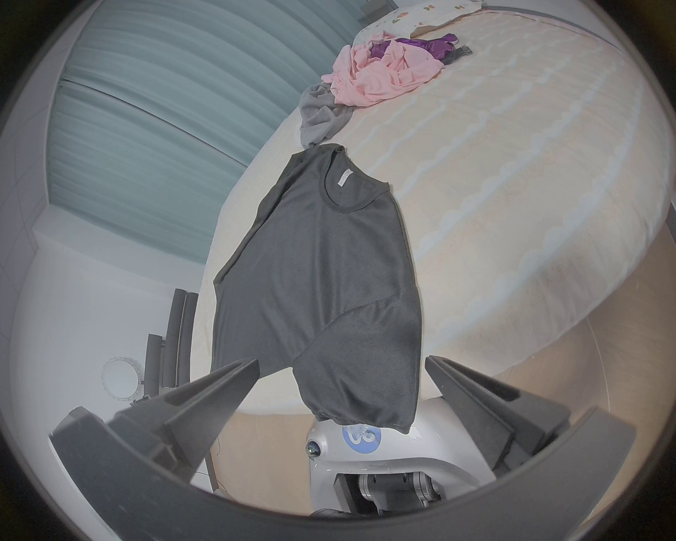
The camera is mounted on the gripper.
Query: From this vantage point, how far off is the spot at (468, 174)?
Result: 15.0 centimetres.
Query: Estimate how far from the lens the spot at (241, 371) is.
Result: 7.3 centimetres.
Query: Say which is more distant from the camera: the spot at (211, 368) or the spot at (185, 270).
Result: The spot at (185, 270).
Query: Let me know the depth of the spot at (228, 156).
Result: 128.6 centimetres.
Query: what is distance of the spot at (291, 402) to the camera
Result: 22.5 centimetres.
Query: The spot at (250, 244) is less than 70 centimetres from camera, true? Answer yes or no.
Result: Yes.
